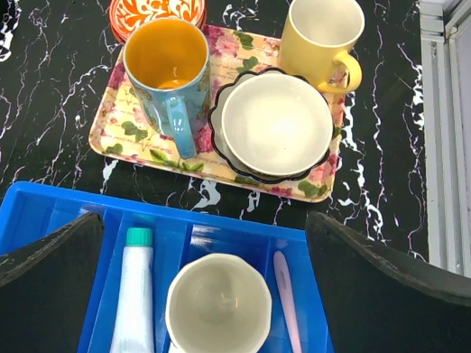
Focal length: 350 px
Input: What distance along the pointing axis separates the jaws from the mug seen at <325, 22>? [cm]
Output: About 31.0 cm.
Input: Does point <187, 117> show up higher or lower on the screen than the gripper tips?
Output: Higher.
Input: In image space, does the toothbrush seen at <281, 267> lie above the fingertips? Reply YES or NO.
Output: NO.
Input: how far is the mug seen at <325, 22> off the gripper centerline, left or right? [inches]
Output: Right by 5.3 in.
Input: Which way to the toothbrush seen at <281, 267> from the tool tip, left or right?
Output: Right.
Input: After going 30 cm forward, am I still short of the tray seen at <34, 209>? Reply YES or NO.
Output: NO.
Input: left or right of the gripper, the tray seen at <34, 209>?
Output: Left.
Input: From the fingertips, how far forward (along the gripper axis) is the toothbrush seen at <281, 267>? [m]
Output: About 0.088 m.
